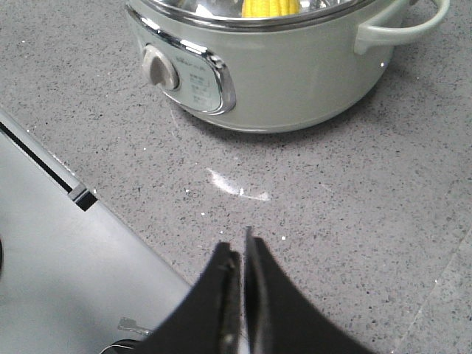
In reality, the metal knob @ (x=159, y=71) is 0.036 m wide.
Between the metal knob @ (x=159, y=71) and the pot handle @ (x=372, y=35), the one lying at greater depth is the metal knob.
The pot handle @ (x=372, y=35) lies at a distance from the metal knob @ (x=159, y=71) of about 0.160 m.
